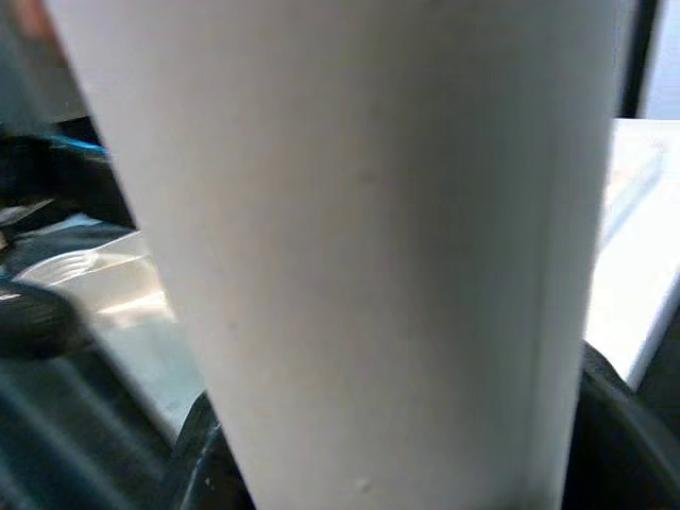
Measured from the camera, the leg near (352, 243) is 4 centimetres away.
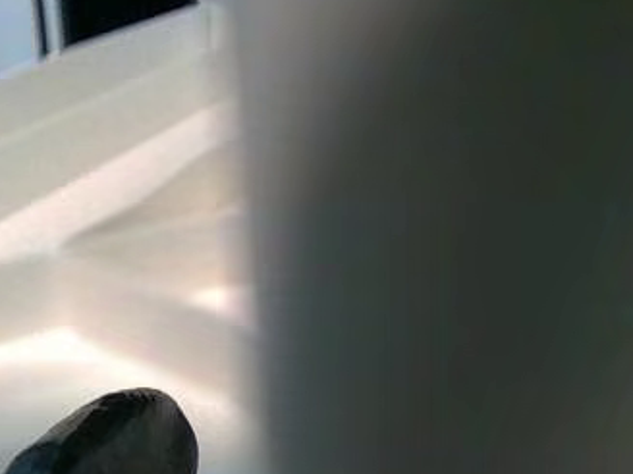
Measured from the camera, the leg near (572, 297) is 4 centimetres away.
